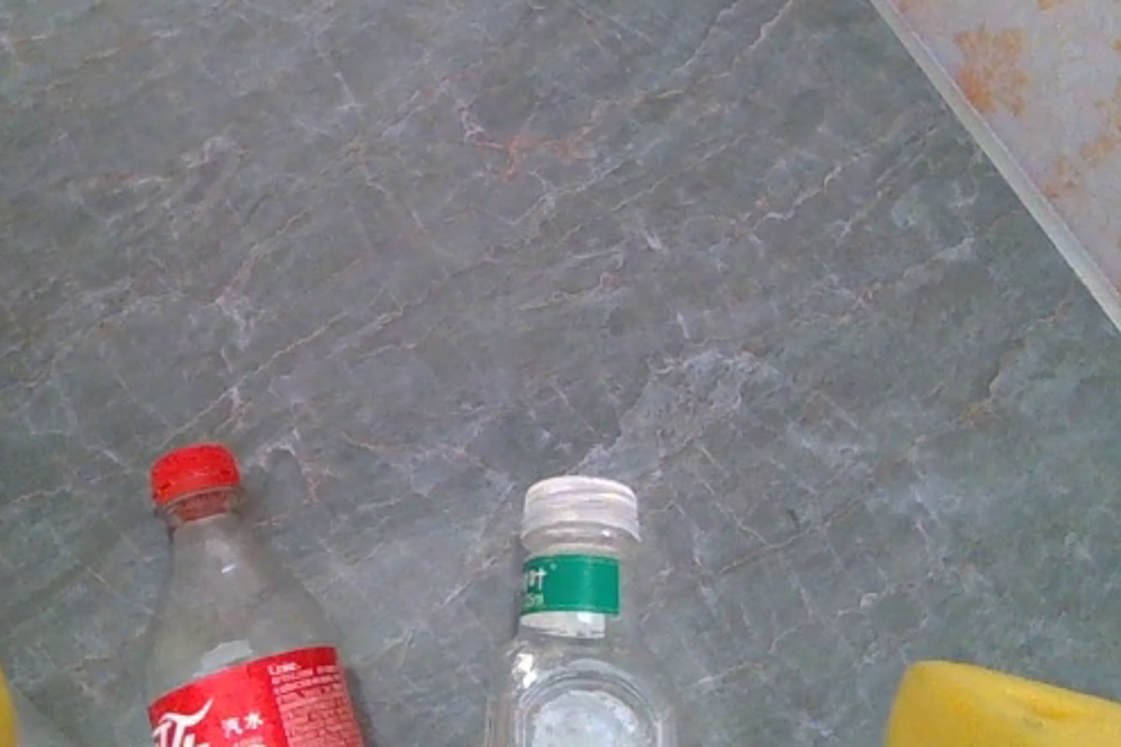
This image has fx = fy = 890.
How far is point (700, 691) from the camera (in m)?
0.316
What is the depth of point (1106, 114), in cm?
41.4
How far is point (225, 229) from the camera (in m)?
0.401
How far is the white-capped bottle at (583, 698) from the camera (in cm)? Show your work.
True span ≈ 5.5 cm
Edge pixels: (492, 698), (673, 698)
Span in the image = 673 − 492 = 181 px
Depth = focal length × true span / span in the image = 890 × 5.5 / 181 = 27.0 cm
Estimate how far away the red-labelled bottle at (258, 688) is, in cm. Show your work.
True span ≈ 5.9 cm
Edge pixels: (150, 711), (343, 671)
Span in the image = √((343 − 150)² + (711 − 671)²) = 197 px
Depth = focal length × true span / span in the image = 890 × 5.9 / 197 = 26.7 cm
